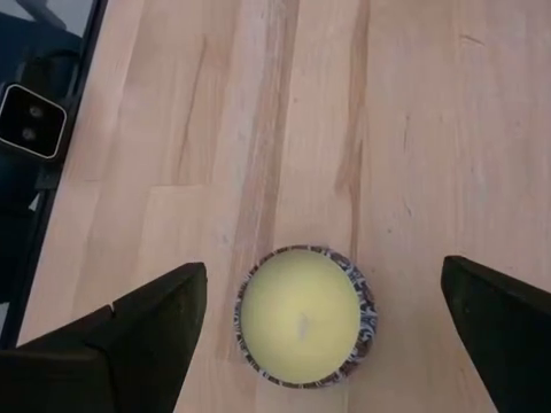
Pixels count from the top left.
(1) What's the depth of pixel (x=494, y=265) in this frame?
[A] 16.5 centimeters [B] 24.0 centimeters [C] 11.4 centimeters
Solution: [A] 16.5 centimeters
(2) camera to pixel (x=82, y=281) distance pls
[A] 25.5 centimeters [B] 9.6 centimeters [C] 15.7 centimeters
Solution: [A] 25.5 centimeters
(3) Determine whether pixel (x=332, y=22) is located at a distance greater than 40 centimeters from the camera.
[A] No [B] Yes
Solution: [A] No
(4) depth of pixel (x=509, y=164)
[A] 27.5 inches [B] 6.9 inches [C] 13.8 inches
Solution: [B] 6.9 inches
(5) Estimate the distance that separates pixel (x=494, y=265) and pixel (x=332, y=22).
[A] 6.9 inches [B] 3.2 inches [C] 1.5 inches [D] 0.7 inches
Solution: [A] 6.9 inches
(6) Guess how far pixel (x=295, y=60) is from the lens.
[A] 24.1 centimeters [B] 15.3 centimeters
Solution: [A] 24.1 centimeters
